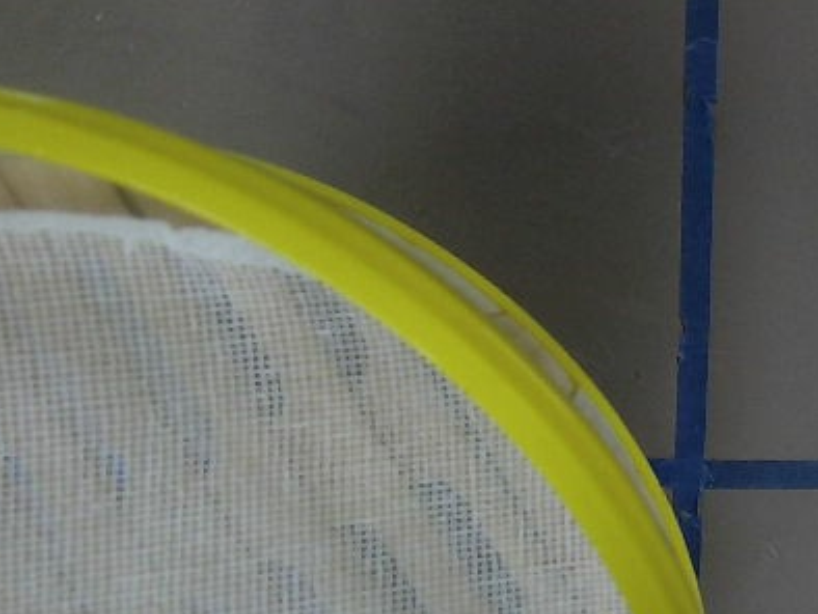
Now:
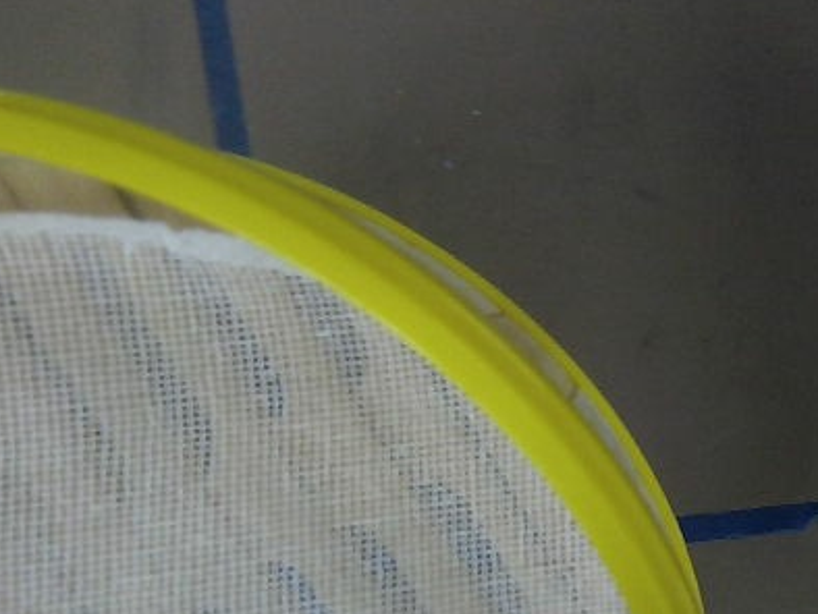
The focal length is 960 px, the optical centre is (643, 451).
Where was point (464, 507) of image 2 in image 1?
moved
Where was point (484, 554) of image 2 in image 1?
moved
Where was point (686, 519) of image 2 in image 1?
hidden
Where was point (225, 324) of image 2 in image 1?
moved
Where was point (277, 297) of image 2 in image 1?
moved
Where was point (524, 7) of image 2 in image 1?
out of view
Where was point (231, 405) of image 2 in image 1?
moved
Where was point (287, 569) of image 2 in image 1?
moved
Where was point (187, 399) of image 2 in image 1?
moved
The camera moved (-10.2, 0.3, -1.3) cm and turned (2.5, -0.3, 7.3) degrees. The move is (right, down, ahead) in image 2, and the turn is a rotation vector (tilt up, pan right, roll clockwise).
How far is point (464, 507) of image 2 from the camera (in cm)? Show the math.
Match in image 1: it moved, so can't triangulate
Estimated depth ≈ 15.7 cm
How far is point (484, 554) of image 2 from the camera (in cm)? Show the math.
Match in image 1: it moved, so can't triangulate
Estimated depth ≈ 15.8 cm
